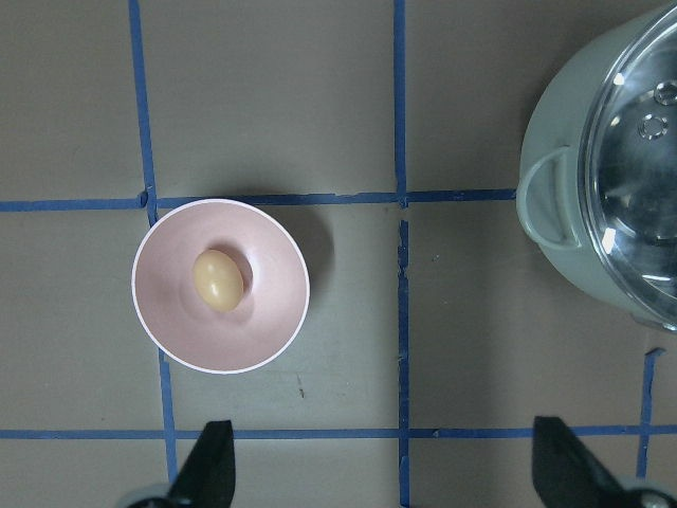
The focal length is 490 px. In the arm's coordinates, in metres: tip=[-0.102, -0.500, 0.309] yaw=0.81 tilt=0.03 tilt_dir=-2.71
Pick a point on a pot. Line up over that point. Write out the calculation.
Pot: at (598, 164)
Going straight down, the gripper lands at: (365, 281)
Error right in the image ≈ 0.153 m
Error up in the image ≈ 0.097 m
Image right, in the arm's axes = (cos(yaw), sin(yaw)) = (cos(0.81), sin(0.81)) = (0.689, 0.724)
Image up, in the arm's axes = (-sin(yaw), cos(yaw)) = (-0.724, 0.689)
Move = error right * image right + error up * image up = 0.153 * (0.689, 0.724) + 0.097 * (-0.724, 0.689) = (0.035, 0.178) m
Target = tip + move = (-0.102, -0.500) + (0.035, 0.178) = (-0.067, -0.322) m
Length of the move = sqrt(0.035^2 + 0.178^2) = 0.181 m
Lined up already (within 0.02 m)? 0.181 >= 0.02, so no
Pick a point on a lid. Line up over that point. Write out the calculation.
Lid: at (628, 153)
Going straight down, the gripper lands at: (365, 281)
Error right in the image ≈ 0.221 m
Error up in the image ≈ 0.111 m
Image right, in the arm's axes = (cos(yaw), sin(yaw)) = (cos(0.81), sin(0.81)) = (0.689, 0.724)
Image up, in the arm's axes = (-sin(yaw), cos(yaw)) = (-0.724, 0.689)
Move = error right * image right + error up * image up = 0.221 * (0.689, 0.724) + 0.111 * (-0.724, 0.689) = (0.072, 0.236) m
Target = tip + move = (-0.102, -0.500) + (0.072, 0.236) = (-0.030, -0.264) m
Length of the move = sqrt(0.072^2 + 0.236^2) = 0.247 m
Lined up already (within 0.02 m)? 0.247 >= 0.02, so no
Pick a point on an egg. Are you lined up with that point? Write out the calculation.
Egg: at (217, 277)
Going straight down, the gripper lands at: (365, 281)
Error right in the image ≈ -0.134 m
Error up in the image ≈ 0.012 m
Image right, in the arm's axes = (cos(yaw), sin(yaw)) = (cos(0.81), sin(0.81)) = (0.689, 0.724)
Image up, in the arm's axes = (-sin(yaw), cos(yaw)) = (-0.724, 0.689)
Move = error right * image right + error up * image up = -0.134 * (0.689, 0.724) + 0.012 * (-0.724, 0.689) = (-0.101, -0.089) m
Target = tip + move = (-0.102, -0.500) + (-0.101, -0.089) = (-0.203, -0.589) m
Length of the move = sqrt((-0.101)^2 + (-0.089)^2) = 0.135 m
Lined up (within 0.02 m)? 0.135 >= 0.02, so no
